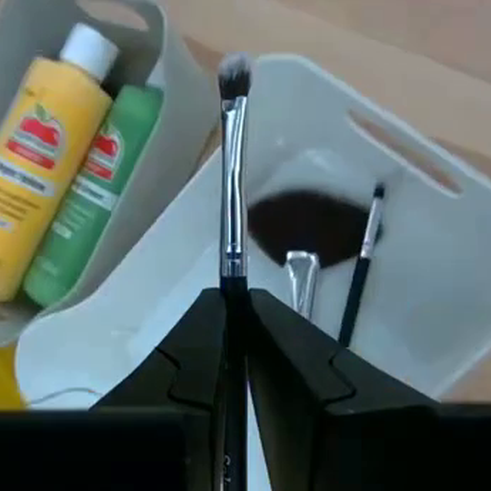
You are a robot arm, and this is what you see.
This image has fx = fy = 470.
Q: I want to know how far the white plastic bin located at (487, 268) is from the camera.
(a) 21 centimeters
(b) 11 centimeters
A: (a)
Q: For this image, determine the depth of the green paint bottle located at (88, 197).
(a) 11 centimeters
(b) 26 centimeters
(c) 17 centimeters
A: (b)
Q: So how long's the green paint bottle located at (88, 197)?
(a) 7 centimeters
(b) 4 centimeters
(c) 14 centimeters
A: (c)
